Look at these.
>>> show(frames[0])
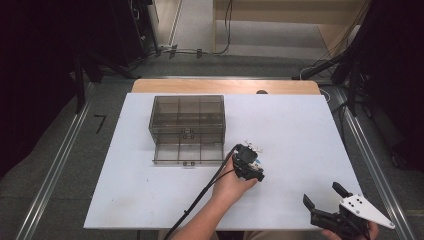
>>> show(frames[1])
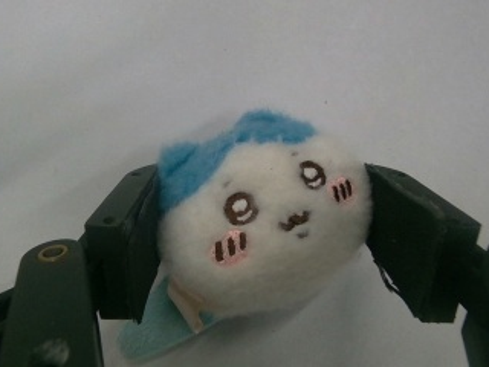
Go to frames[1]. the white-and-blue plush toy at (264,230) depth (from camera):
7.4 cm
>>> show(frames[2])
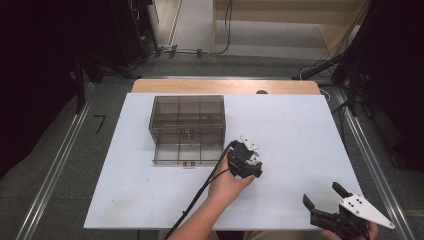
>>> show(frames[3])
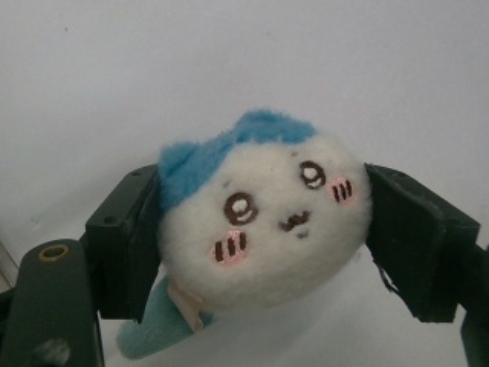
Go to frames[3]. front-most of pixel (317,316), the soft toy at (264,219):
The soft toy at (264,219)
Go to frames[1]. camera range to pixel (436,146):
13.5 cm
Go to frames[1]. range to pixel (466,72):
14.8 cm
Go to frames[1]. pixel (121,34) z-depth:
12.9 cm
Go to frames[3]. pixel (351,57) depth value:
19.9 cm
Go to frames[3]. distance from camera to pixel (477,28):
22.2 cm
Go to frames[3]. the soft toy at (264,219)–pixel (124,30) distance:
16.3 cm
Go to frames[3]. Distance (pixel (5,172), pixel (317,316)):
15.2 cm
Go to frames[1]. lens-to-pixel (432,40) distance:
15.1 cm
